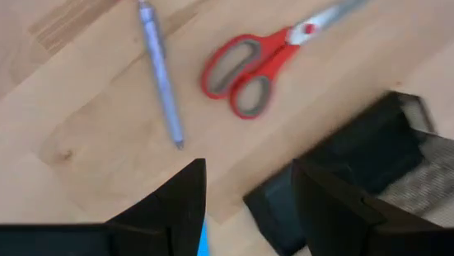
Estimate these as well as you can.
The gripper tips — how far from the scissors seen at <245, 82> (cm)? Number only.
15.8
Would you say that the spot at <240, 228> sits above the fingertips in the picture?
no
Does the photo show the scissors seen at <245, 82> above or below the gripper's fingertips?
above
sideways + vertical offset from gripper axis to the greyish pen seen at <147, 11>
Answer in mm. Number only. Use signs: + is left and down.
(+74, -65)
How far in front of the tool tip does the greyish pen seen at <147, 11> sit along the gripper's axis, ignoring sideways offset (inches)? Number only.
6.0
